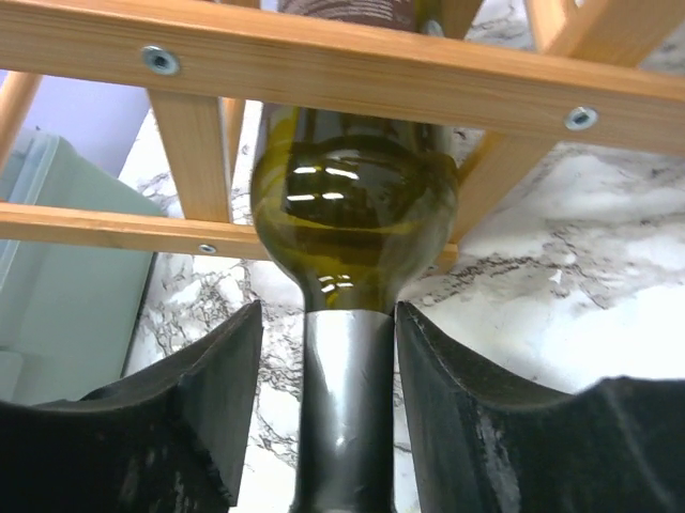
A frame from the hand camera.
Measured left/right from the fingertips, the wine rack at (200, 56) sits 2.7 cm to the left.
The approach-axis offset between the TCP and the bottle is 1.1 cm.
From the viewpoint of this photo, the wine rack is 9.4 cm away.
With respect to the gripper tips, the lateral displacement of the bottle is 0.8 cm to the right.
